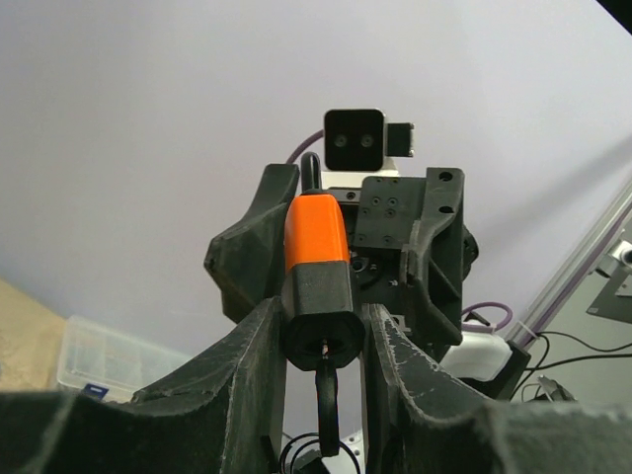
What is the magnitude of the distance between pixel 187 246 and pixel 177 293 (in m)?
0.081

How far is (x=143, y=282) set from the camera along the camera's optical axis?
71.6 centimetres

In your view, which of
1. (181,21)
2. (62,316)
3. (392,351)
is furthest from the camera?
(62,316)

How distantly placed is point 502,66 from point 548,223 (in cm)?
27.9

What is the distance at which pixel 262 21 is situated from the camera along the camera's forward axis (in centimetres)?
66.9

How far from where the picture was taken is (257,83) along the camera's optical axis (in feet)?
2.228

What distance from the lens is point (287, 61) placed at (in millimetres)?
675

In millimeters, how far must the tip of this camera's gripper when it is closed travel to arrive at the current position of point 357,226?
110

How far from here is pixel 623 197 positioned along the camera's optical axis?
712 millimetres

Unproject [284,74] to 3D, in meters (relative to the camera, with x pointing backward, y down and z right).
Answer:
(-0.677, -0.257, -0.048)

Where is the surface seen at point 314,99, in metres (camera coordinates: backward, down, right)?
(-0.681, -0.220, -0.001)

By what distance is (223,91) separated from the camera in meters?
0.681

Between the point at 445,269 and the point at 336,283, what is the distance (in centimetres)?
12.3

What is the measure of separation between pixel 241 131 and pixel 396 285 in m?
0.512

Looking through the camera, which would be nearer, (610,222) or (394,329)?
(394,329)

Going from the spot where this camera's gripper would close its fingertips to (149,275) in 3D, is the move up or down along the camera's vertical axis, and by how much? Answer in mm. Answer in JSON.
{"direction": "down", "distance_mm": 37}

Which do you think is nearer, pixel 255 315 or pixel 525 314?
pixel 255 315

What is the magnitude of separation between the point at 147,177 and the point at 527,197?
634mm

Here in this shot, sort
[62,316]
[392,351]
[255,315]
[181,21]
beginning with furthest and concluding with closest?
[62,316], [181,21], [255,315], [392,351]

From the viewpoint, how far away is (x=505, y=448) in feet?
0.098

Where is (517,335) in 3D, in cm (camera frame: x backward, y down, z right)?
(-73.1, 17.6, 36.2)

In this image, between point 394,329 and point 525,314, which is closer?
point 394,329

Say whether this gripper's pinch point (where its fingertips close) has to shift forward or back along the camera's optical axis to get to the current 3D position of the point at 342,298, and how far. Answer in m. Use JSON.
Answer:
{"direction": "back", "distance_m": 0.041}

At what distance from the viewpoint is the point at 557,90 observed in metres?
0.682

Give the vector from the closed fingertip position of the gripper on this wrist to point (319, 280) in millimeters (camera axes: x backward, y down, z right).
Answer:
(36, -14, -3)

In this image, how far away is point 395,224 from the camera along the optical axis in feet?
0.804

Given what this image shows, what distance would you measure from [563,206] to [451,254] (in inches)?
24.05
